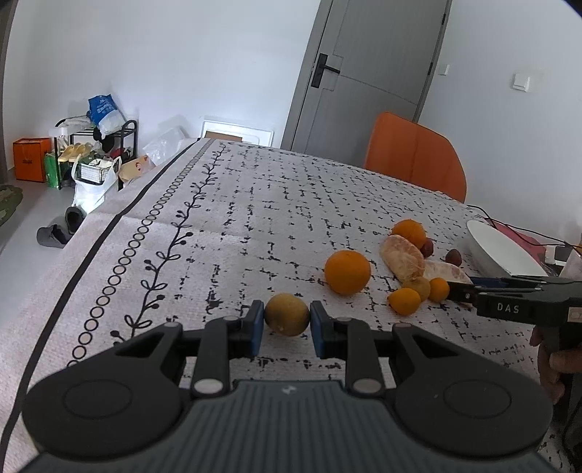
**Quick one: is the orange at (347, 272) under 6 centimeters wide?
[A] Yes
[B] No**
[A]

**Now determine: the patterned tablecloth at (218, 218) or the orange at (347, 272), which is farther from the camera?
[A] the patterned tablecloth
[B] the orange**
[A]

**Which one's nearer, the yellowish-green round fruit at (286, 314) or the shoe rack at (98, 145)?
[A] the shoe rack
[B] the yellowish-green round fruit**
[B]

